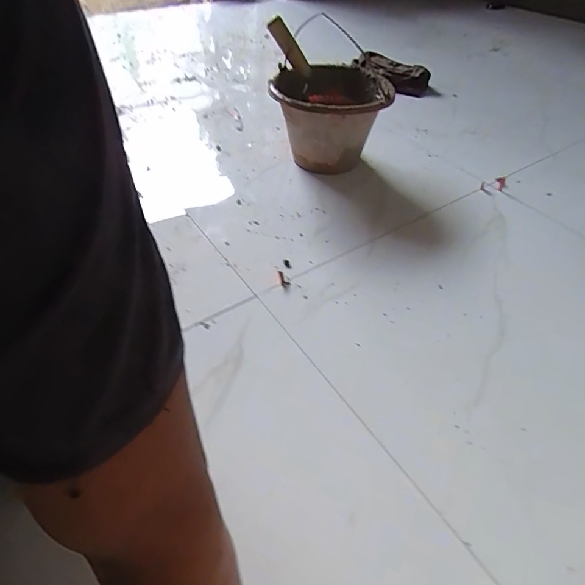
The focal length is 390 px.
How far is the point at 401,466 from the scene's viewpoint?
45.4cm

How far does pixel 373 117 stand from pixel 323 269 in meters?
0.33

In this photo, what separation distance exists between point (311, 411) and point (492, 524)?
0.741ft

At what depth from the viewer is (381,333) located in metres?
0.59

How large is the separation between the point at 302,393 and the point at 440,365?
0.641 ft

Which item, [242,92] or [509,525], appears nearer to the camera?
[509,525]

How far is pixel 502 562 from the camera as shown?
1.294ft

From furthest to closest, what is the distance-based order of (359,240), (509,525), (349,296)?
(359,240)
(349,296)
(509,525)

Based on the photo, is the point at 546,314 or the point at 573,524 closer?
the point at 573,524

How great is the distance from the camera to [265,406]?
1.650 ft

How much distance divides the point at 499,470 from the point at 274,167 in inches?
29.14

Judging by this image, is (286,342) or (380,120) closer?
(286,342)

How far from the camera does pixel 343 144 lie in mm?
832

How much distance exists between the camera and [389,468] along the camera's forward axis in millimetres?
452

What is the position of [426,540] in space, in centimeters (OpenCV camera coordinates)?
(13.7, 25.4, 40.3)

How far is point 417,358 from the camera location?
0.56 meters

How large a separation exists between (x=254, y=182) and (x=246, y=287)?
0.34 metres

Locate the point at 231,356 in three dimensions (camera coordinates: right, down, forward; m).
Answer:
(-0.087, 0.091, 0.556)

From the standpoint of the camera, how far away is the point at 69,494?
160 mm

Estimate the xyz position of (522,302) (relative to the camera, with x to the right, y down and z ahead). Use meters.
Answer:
(0.359, 0.016, 0.614)

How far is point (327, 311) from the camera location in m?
0.61

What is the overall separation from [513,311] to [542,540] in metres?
0.31

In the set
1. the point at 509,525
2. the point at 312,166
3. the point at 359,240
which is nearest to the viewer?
the point at 509,525
